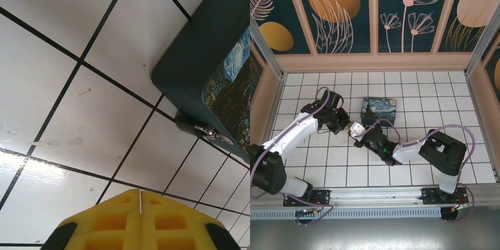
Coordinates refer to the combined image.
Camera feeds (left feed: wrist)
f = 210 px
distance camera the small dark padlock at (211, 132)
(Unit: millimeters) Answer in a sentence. I'd say 229 millimeters.
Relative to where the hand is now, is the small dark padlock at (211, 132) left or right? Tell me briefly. Easy: right.
